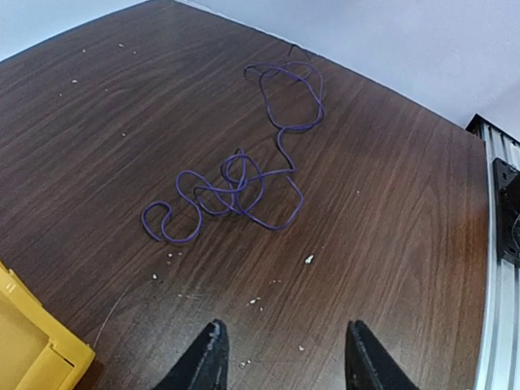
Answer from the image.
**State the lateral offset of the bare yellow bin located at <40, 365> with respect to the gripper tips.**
5.3 in left

